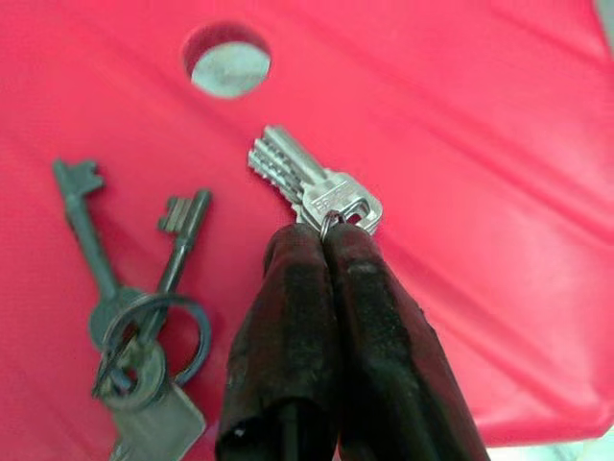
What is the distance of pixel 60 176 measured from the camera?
11.6cm

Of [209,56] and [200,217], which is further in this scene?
[209,56]

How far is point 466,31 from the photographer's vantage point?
130 millimetres

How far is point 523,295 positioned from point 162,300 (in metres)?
0.099

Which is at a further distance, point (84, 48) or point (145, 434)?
point (84, 48)

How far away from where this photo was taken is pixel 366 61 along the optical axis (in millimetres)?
130

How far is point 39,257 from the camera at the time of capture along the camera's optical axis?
0.116 meters

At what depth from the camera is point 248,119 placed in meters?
0.126

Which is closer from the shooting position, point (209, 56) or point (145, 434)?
point (145, 434)

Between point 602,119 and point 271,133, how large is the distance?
0.339ft

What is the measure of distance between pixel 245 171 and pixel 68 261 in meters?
0.059

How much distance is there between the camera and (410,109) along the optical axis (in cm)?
12.5

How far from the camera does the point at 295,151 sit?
119mm

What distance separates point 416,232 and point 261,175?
1.98 inches

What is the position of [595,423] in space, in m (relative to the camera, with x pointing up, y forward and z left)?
(-0.050, 0.099, -0.074)

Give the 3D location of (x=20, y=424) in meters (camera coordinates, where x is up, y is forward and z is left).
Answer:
(-0.053, 0.104, 0.075)

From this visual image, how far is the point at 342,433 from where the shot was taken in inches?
2.30

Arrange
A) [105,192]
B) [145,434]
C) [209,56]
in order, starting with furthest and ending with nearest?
1. [209,56]
2. [105,192]
3. [145,434]

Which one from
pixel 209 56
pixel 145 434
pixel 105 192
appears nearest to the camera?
pixel 145 434

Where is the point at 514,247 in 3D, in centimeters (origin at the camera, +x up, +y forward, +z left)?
(-0.6, 11.1, -6.0)

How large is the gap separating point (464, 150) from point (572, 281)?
0.048 meters

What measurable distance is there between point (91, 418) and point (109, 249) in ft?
0.151

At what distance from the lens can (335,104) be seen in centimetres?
12.6
